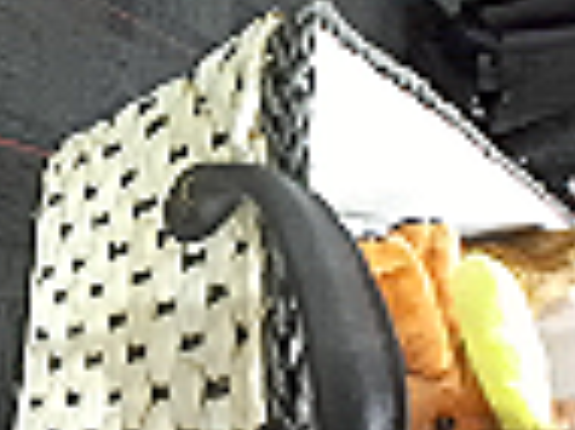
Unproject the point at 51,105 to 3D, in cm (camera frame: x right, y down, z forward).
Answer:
(-41.1, -19.1, 89.9)

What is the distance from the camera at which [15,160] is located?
2.740ft

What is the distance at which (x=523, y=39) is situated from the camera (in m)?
1.555

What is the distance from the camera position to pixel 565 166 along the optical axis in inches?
60.89

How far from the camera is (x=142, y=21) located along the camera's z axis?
109.2cm

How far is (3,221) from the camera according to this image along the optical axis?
0.807 m

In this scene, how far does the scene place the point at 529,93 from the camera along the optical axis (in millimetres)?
1523

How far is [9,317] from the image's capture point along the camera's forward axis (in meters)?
0.801

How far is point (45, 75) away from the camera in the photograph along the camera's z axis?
2.937 feet

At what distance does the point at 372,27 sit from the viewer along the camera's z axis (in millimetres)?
1909
